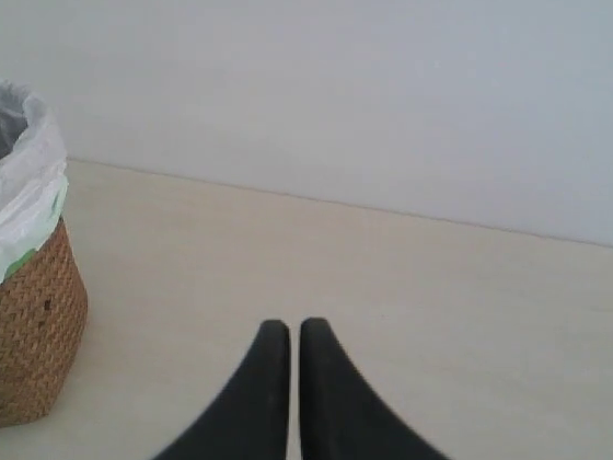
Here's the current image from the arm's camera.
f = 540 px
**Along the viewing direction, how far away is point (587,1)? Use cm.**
Around 51 cm.

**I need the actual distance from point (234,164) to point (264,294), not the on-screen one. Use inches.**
Estimated: 8 in.

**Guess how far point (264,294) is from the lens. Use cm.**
Maybe 61 cm.

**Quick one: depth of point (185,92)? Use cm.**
Point (185,92) sits about 68 cm away.

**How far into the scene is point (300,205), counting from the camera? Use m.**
The depth is 0.75 m.

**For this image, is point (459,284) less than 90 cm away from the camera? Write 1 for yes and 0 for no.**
1

